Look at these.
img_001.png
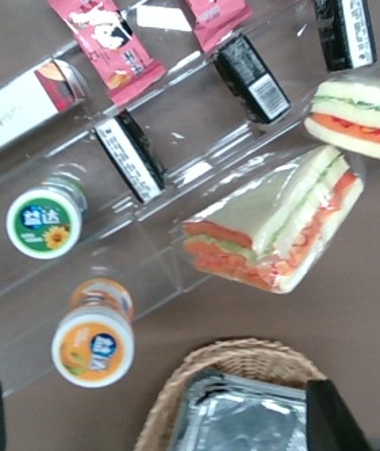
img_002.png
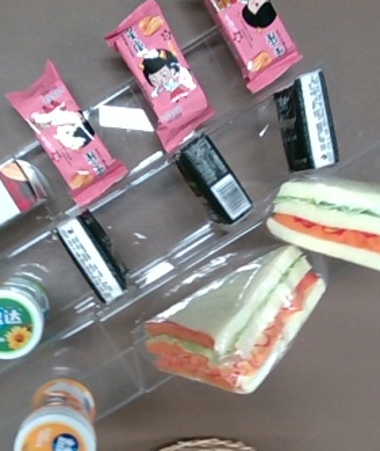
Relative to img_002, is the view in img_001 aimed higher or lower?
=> Lower.
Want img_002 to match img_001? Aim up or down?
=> Down.
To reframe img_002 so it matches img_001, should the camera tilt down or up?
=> Down.
